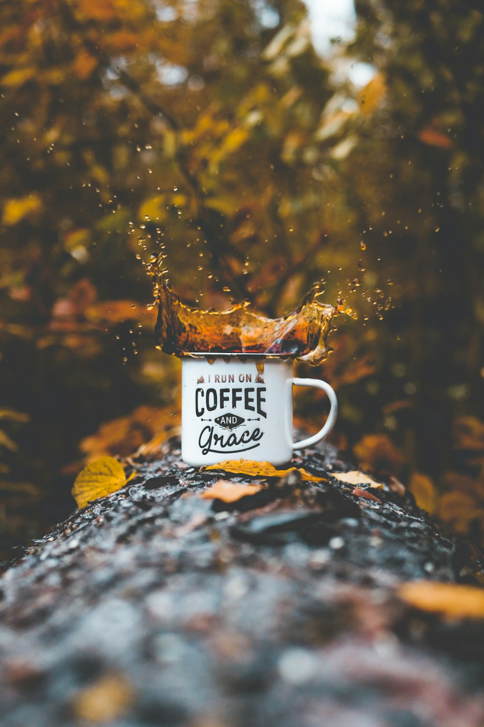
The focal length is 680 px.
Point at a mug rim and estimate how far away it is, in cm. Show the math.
Position in the image: (234, 355)
Edge pixels: (181, 354), (294, 357)
Size in the image = √((294 - 181)² + (357 - 354)²) = 113 px
Actual size ≈ 8.2 cm
Distance = focal length · actual size / size in the image = 680 · 8.2 / 113 = 49.3 cm
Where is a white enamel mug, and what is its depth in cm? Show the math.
Position in the image: (242, 408)
Edge pixels: (181, 405), (337, 413)
Size in the image = √((337 - 181)² + (413 - 405)²) = 156 px
Actual size ≈ 11.3 cm
Distance = focal length · actual size / size in the image = 680 · 11.3 / 156 = 49.3 cm
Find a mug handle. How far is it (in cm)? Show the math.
Position in the image: (330, 415)
Edge pixels: (315, 443), (320, 379)
Size in the image = √((320 - 315)² + (443 - 379)²) = 64 px
Actual size ≈ 4.9 cm
Distance = focal length · actual size / size in the image = 680 · 4.9 / 64 = 52.1 cm
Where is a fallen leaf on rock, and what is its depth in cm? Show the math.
Position in the image: (262, 469)
Edge pixels: (207, 466), (325, 480)
Size in the image = √((325 - 207)² + (480 - 466)²) = 119 px
Actual size ≈ 8.4 cm
Distance = focal length · actual size / size in the image = 680 · 8.4 / 119 = 48.0 cm
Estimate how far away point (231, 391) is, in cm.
48.9
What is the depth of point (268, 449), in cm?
49.7
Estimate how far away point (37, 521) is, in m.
0.758
